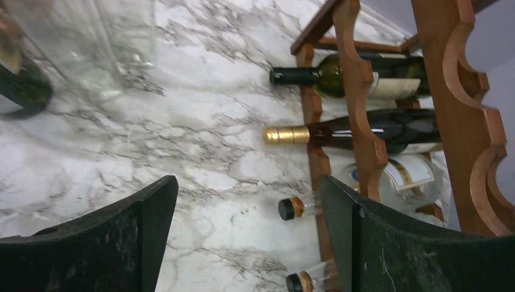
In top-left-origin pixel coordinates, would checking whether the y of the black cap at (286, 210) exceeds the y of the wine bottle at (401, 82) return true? yes
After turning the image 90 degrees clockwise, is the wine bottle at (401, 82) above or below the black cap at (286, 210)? below
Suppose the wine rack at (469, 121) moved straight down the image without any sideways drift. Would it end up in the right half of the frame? yes
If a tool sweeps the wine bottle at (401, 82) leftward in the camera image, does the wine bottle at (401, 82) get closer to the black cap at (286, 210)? yes
